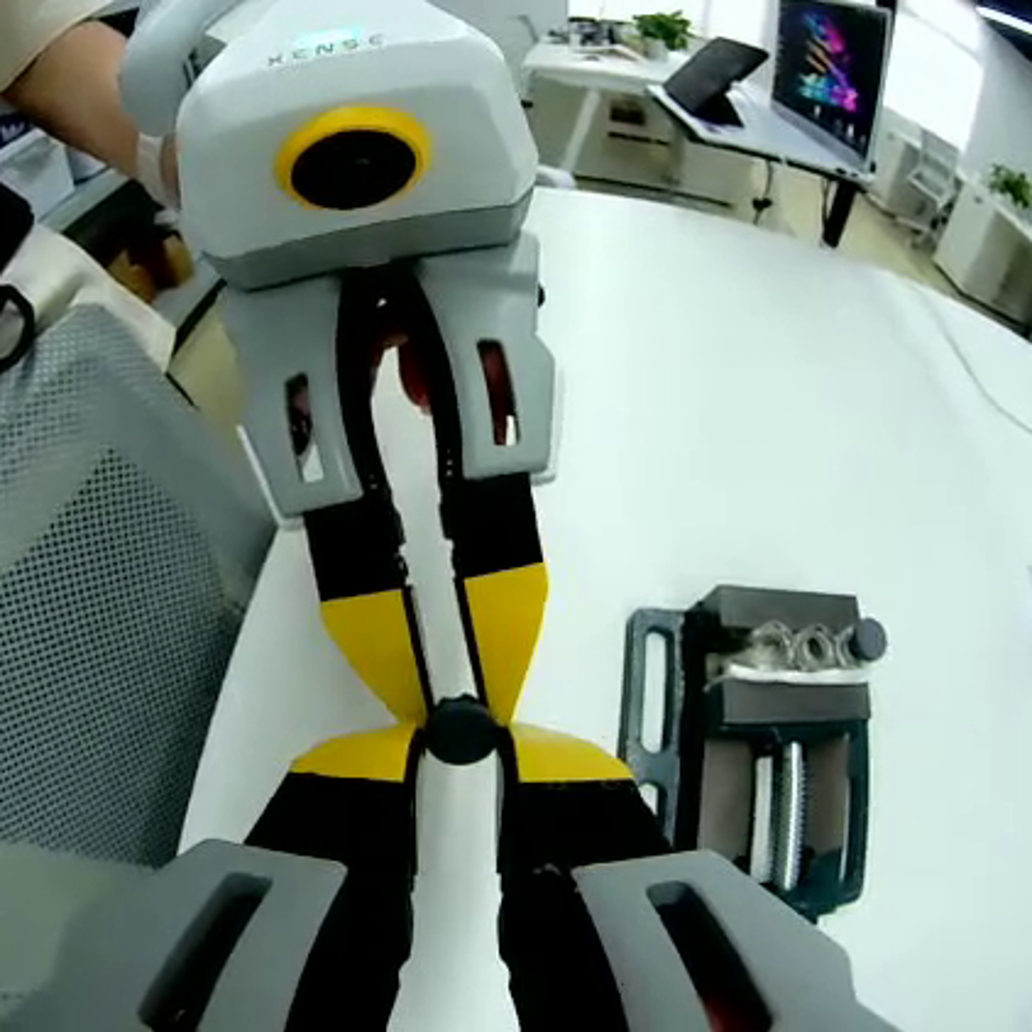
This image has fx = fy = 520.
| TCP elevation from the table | 9 centimetres |
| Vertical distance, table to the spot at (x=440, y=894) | 0 centimetres |
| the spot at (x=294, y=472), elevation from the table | 13 centimetres |
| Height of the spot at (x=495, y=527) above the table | 12 centimetres |
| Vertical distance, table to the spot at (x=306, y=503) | 13 centimetres |
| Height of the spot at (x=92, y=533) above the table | 6 centimetres |
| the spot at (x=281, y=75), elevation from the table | 22 centimetres |
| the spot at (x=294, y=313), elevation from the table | 16 centimetres |
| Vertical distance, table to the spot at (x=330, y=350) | 15 centimetres |
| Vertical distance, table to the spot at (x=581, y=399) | 0 centimetres |
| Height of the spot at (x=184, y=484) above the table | 4 centimetres |
